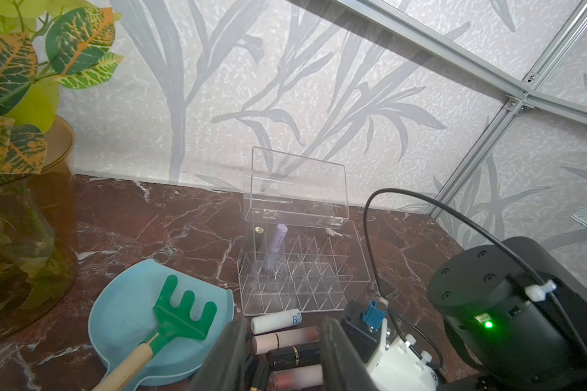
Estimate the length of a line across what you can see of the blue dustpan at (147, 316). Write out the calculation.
Physical span ≈ 14.1 cm
Edge pixels: (123, 271), (182, 379)
Span in the image = √((182 − 123)² + (379 − 271)²) = 123 px
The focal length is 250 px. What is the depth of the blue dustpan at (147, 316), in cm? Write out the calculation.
Depth = focal length × physical span ÷ span in the image = 250 × 14.1 ÷ 123 = 28.7 cm
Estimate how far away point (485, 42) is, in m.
0.561
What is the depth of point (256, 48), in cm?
44.1
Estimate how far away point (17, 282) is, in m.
0.234
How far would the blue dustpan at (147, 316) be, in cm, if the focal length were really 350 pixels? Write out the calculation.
Depth = focal length × physical span ÷ span in the image = 350 × 14.1 ÷ 123 = 40.1 cm
